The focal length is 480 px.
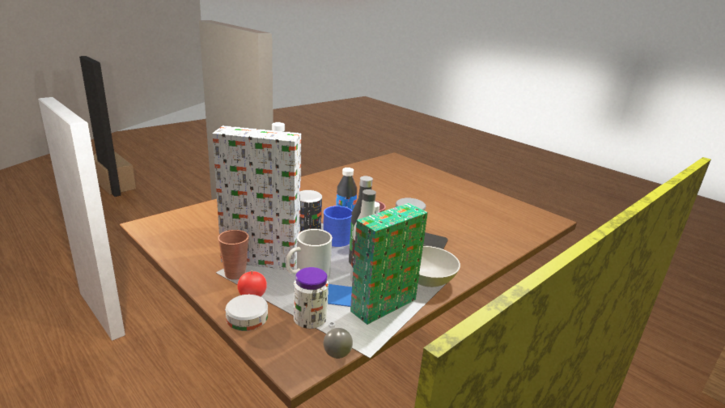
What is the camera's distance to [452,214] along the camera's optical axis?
1.55 m

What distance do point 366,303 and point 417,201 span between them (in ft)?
1.20

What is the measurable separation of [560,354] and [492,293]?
1.99 meters

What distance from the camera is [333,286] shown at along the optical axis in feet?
3.71

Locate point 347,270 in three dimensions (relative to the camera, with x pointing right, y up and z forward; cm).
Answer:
(-3.7, -16.7, 120.2)

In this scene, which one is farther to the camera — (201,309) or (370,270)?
(201,309)

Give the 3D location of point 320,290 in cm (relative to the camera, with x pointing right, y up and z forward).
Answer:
(-8.4, -17.1, 95.8)

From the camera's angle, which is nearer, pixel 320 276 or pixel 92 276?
pixel 320 276

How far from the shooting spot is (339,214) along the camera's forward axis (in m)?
1.35

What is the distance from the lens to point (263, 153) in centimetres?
106.6

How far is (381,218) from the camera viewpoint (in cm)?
97.1

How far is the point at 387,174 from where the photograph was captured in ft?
5.99

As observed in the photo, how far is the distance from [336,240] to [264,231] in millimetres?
222

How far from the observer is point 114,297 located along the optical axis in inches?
86.00

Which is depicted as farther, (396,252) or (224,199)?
(224,199)

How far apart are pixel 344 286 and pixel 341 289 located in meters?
0.01

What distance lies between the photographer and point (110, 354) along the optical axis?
2174 millimetres
